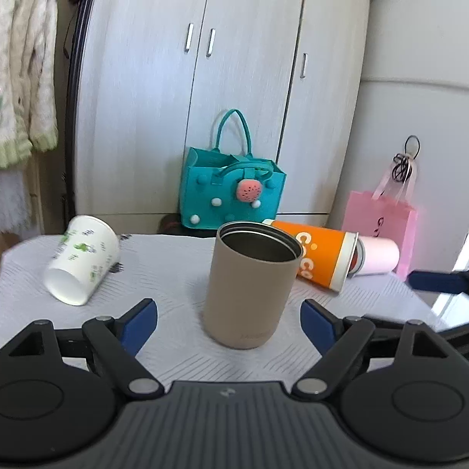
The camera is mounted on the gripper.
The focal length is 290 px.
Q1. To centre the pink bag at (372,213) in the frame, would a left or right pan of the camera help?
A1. Right.

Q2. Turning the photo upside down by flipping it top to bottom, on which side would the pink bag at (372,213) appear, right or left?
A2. Right.

